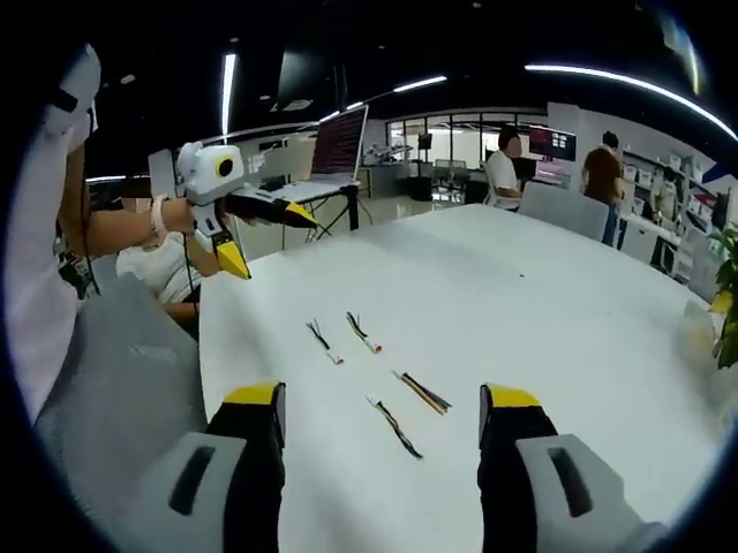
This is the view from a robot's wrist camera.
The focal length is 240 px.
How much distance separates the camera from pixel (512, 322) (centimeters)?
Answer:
33.6
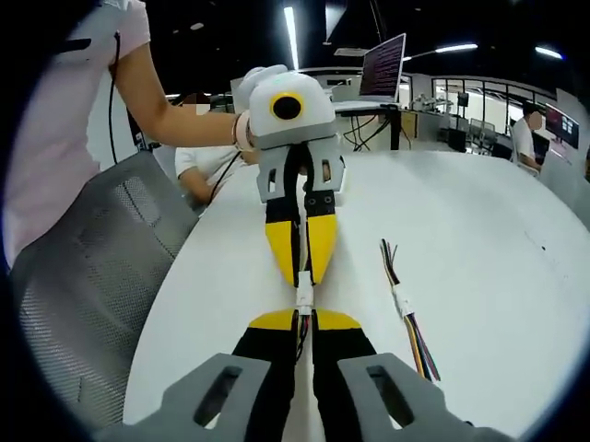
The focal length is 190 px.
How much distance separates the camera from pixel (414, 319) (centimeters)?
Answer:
12.5
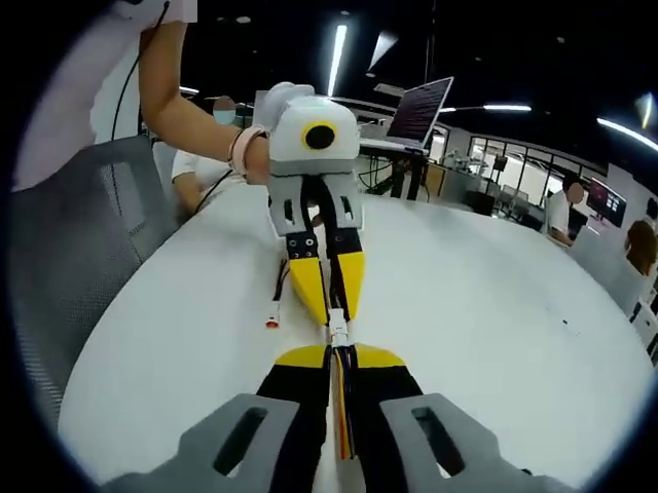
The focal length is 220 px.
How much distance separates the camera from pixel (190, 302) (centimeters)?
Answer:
16.3
